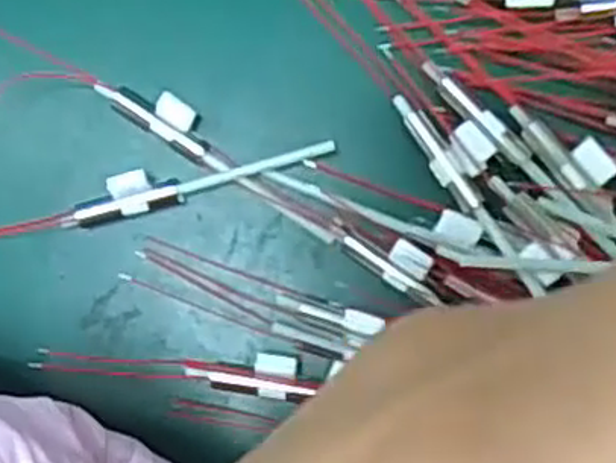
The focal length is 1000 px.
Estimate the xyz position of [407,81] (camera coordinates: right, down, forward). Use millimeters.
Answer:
(20, -31, 209)

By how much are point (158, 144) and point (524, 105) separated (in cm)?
7.4

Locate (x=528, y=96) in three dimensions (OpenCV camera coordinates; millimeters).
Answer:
(43, -27, 207)

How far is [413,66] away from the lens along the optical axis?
20.9 centimetres

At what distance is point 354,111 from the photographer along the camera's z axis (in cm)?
21.3

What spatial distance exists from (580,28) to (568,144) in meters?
0.02

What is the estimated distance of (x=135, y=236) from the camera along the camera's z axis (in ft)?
0.69

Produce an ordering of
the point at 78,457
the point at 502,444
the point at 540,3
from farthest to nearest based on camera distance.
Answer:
1. the point at 540,3
2. the point at 78,457
3. the point at 502,444

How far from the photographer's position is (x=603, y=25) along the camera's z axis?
0.20 metres

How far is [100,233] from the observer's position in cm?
21.1

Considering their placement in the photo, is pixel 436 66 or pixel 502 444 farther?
pixel 436 66

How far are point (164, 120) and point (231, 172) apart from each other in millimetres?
18

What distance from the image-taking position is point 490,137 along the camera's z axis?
20.6 cm

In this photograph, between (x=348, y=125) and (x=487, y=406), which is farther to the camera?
(x=348, y=125)

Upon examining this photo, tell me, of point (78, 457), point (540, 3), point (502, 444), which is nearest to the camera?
point (502, 444)

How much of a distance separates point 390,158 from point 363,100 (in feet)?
0.04

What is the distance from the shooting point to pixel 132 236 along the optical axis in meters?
0.21

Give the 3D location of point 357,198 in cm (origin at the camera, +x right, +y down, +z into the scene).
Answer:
(1.0, -0.7, 21.0)

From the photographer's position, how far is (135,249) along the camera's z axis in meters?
0.21

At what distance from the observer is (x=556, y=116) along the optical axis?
0.21 m

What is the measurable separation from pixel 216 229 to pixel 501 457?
0.12 meters

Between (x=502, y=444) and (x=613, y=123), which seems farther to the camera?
(x=613, y=123)
